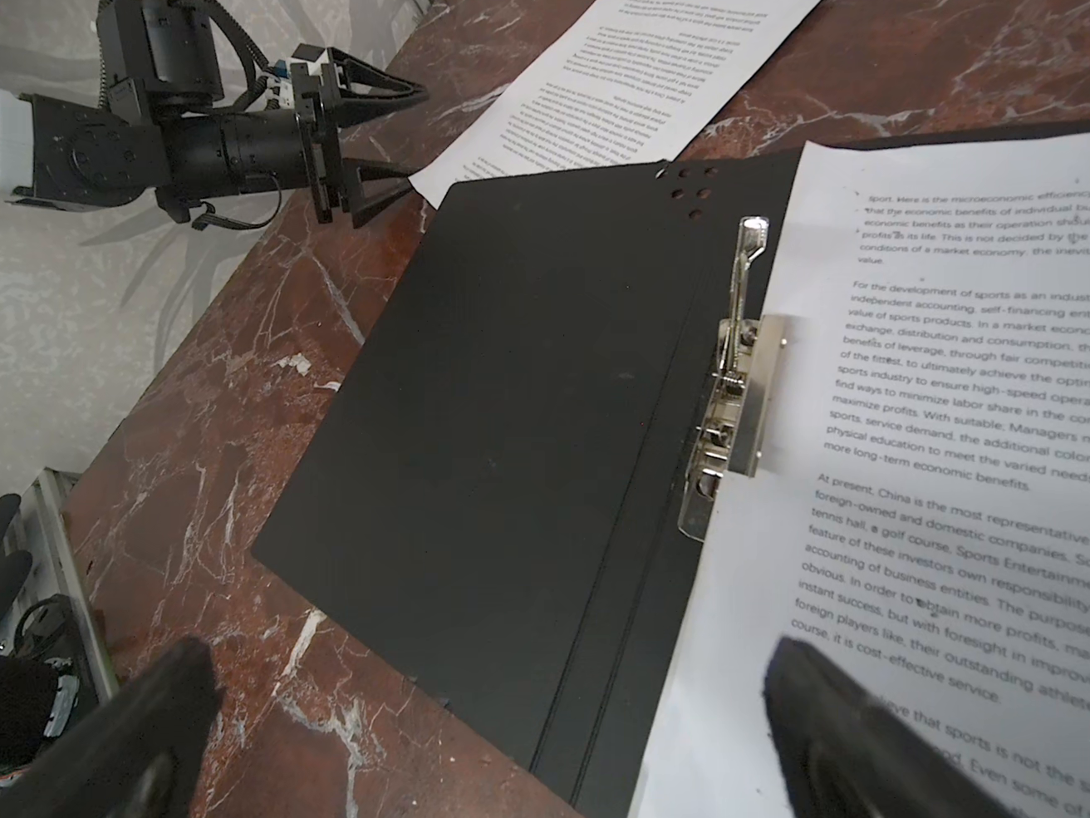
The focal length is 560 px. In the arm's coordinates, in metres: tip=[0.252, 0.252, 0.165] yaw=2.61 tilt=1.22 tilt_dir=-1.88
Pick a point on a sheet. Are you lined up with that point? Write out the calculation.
Sheet: pixel (1016, 514)
Going straight down, the gripper lands at: (707, 752)
Error right in the image ≈ 0.115 m
Error up in the image ≈ 0.054 m
Image right, in the arm's axes = (cos(yaw), sin(yaw)) = (cos(2.61), sin(2.61)) = (-0.862, 0.507)
Image up, in the arm's axes = (-sin(yaw), cos(yaw)) = (-0.507, -0.862)
Move = error right · image right + error up · image up = 0.115 · (-0.862, 0.507) + 0.054 · (-0.507, -0.862) = (-0.127, 0.012) m
Goal = tip + move = (0.252, 0.252) + (-0.127, 0.012) = (0.125, 0.264) m
Length of the move = √((-0.127)² + 0.012²) = 0.128 m
Lined up (within 0.02 m)? 0.128 ≥ 0.02, so no
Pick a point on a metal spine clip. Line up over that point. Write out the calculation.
Metal spine clip: pixel (729, 435)
Going straight down, the gripper lands at: (707, 752)
Error right in the image ≈ 0.039 m
Error up in the image ≈ 0.104 m
Image right, in the arm's axes = (cos(yaw), sin(yaw)) = (cos(2.61), sin(2.61)) = (-0.862, 0.507)
Image up, in the arm's axes = (-sin(yaw), cos(yaw)) = (-0.507, -0.862)
Move = error right · image right + error up · image up = 0.039 · (-0.862, 0.507) + 0.104 · (-0.507, -0.862) = (-0.086, -0.070) m
Goal = tip + move = (0.252, 0.252) + (-0.086, -0.070) = (0.166, 0.182) m
Length of the move = √((-0.086)² + (-0.070)²) = 0.111 m
Lined up before moving (within 0.02 m)? 0.111 ≥ 0.02, so no
